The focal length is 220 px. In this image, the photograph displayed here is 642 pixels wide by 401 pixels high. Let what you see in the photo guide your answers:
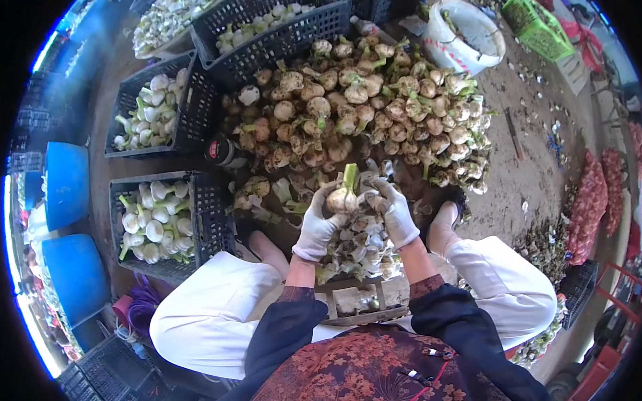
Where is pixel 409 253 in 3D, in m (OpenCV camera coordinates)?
(0.161, 0.098, 0.364)

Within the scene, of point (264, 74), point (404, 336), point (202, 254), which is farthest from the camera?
point (264, 74)

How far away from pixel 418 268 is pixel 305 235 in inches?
8.59

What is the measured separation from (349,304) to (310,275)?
390mm

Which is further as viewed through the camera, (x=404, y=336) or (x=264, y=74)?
(x=264, y=74)

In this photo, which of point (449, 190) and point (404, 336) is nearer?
point (404, 336)

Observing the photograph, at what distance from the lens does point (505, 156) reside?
1.968ft

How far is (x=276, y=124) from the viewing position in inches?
22.02

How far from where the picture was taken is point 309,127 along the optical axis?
0.511 metres

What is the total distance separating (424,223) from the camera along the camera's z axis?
2.024 feet

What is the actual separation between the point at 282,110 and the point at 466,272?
0.618 metres

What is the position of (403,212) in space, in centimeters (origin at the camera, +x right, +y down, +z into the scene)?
(14.6, 2.1, 36.2)

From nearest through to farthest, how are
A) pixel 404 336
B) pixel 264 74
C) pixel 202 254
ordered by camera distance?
pixel 404 336, pixel 202 254, pixel 264 74

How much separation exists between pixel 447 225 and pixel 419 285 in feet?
0.968

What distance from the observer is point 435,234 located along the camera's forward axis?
545 millimetres

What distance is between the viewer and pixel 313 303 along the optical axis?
364 millimetres

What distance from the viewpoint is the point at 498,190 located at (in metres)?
0.607

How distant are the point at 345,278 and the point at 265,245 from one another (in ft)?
0.893

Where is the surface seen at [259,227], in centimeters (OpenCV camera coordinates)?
(-20.0, 8.5, 67.0)

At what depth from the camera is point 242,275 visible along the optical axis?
1.537 feet

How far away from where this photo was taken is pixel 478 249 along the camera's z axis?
0.418 metres

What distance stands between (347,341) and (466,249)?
14.82 inches
